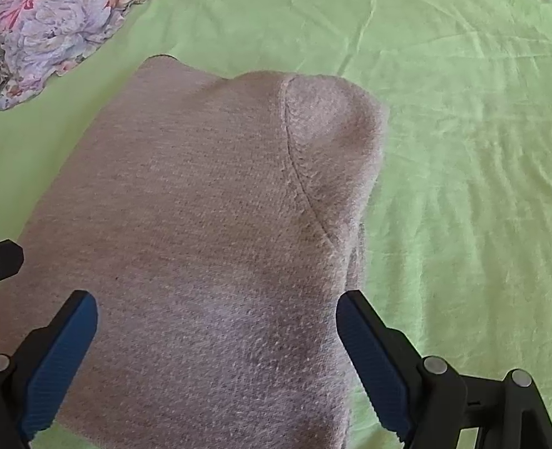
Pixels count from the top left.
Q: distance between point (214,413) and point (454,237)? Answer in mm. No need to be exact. ~179 millimetres
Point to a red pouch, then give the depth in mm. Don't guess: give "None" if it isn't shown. None
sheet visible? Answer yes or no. yes
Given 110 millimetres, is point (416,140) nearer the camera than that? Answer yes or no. no
